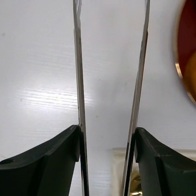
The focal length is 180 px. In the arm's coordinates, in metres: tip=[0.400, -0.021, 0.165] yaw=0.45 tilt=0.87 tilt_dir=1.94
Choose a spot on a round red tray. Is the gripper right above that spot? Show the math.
Round red tray: at (191, 41)
Where the gripper would land: (101, 119)
Offset right in the image ≈ 0.148 m
Offset up in the image ≈ 0.133 m
Image right, in the arm's axes = (cos(yaw), sin(yaw)) = (cos(0.45), sin(0.45)) = (0.900, 0.435)
Image up, in the arm's axes = (-sin(yaw), cos(yaw)) = (-0.435, 0.900)
Move = offset right · image right + offset up · image up = 0.148 · (0.900, 0.435) + 0.133 · (-0.435, 0.900) = (0.075, 0.184) m
New position = tip + move = (0.400, -0.021) + (0.075, 0.184) = (0.475, 0.163) m
Length of the move = √(0.075² + 0.184²) = 0.199 m
Lined up (within 0.02 m)? 0.199 ≥ 0.02, so no
